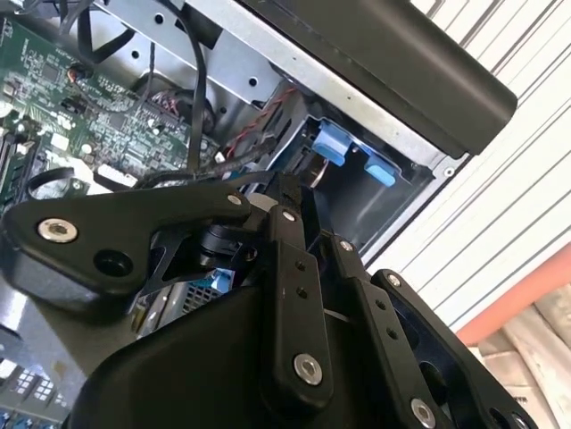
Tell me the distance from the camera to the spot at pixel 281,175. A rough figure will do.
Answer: roughly 148 millimeters
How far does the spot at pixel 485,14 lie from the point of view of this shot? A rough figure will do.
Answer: roughly 289 millimeters
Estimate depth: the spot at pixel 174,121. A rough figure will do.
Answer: roughly 298 millimeters
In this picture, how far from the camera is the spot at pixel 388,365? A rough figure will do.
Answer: roughly 73 millimeters
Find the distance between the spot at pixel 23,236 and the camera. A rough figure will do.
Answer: roughly 62 millimeters
